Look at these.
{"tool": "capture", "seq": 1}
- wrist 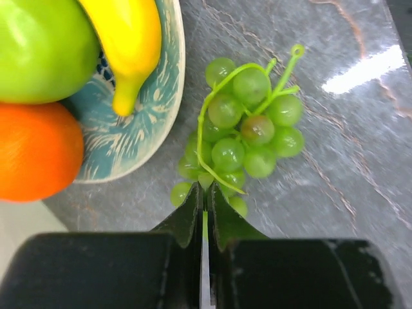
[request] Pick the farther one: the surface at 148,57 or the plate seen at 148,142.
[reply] the plate seen at 148,142
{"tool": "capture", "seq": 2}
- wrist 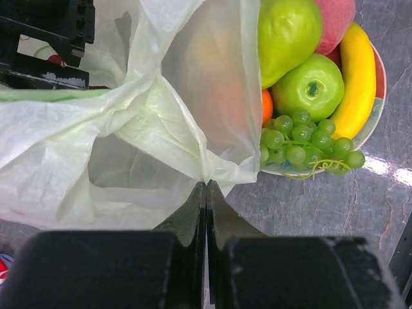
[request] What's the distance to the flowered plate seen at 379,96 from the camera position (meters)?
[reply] about 0.290 metres
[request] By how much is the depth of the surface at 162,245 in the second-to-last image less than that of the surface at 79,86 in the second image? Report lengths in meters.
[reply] 0.176 metres
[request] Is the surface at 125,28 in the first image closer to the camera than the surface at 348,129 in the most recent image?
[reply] yes
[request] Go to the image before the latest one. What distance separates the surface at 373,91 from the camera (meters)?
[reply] about 0.153 metres
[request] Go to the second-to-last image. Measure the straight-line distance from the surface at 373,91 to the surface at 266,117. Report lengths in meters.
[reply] about 0.070 metres
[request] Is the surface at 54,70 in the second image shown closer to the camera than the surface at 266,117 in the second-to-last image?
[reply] no
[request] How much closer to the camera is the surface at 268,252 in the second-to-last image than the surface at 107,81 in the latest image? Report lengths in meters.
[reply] 0.258 metres
